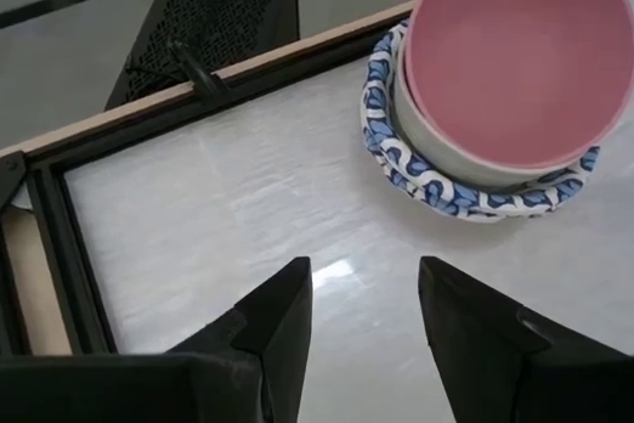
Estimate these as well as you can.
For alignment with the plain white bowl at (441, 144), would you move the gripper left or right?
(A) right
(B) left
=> A
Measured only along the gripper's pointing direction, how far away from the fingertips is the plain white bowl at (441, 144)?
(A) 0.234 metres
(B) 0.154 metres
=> B
